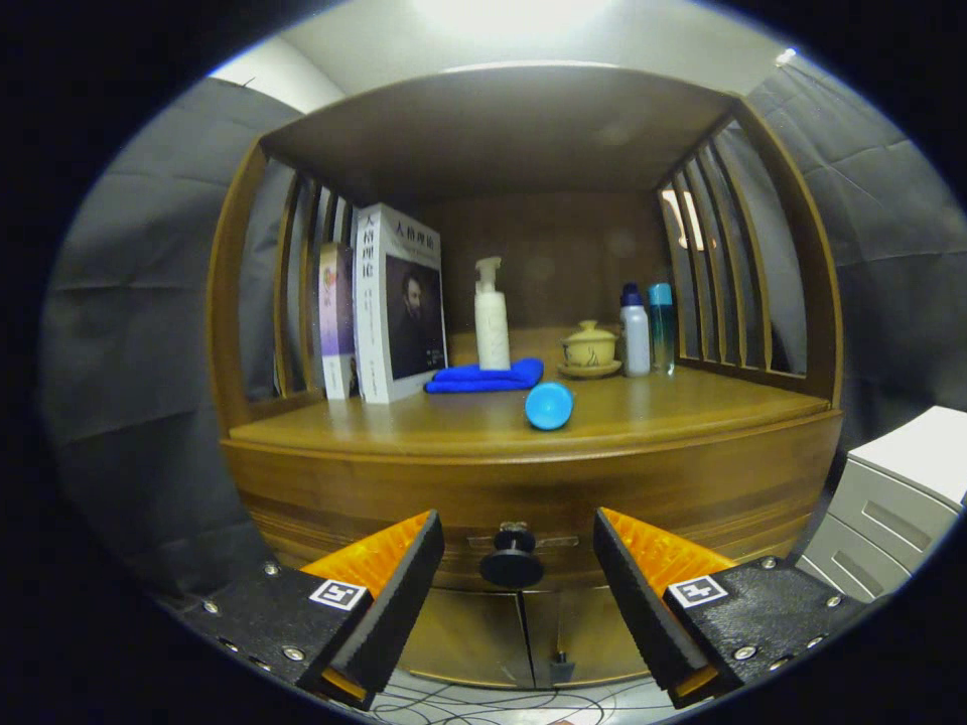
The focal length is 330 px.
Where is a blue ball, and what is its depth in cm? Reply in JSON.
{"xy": [549, 405], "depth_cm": 21.6}
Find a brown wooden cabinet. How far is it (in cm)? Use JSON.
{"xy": [528, 473], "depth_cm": 19.1}
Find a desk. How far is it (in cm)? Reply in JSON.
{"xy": [668, 408], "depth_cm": 25.0}
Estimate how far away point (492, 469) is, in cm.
19.2
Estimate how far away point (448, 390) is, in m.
0.395
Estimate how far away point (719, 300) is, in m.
0.365
